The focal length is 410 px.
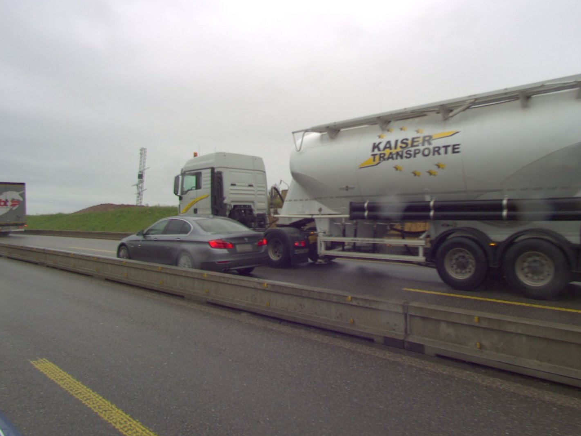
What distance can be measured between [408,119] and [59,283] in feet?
27.9

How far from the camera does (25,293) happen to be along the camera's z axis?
27.3ft

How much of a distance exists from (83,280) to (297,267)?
17.6 feet

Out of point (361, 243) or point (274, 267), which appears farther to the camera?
point (361, 243)

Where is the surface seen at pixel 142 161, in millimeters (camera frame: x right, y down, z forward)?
(-22781, -8552, 63930)

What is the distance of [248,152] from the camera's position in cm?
1248

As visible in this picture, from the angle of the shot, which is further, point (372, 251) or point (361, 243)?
point (372, 251)

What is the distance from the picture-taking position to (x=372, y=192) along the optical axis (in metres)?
9.32

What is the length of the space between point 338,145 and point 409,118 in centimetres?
180

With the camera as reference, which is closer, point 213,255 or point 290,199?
point 213,255

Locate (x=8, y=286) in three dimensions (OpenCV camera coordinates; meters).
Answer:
(-6.05, 1.43, 9.11)

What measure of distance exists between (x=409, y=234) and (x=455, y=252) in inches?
81.0

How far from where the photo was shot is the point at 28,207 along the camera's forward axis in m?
31.8

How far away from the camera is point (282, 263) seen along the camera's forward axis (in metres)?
7.40

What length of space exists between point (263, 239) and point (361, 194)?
123 inches

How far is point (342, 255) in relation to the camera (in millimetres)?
10078

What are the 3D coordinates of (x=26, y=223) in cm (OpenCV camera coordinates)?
(-1977, 39, 3171)

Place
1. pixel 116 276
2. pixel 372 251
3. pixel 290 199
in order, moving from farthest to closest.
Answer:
1. pixel 290 199
2. pixel 372 251
3. pixel 116 276

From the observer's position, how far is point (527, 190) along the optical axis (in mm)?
7123

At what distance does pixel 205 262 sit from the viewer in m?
8.51

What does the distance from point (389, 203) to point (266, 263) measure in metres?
3.37

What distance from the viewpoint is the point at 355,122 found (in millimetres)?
9558

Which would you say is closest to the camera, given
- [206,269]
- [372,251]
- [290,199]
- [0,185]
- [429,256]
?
[206,269]
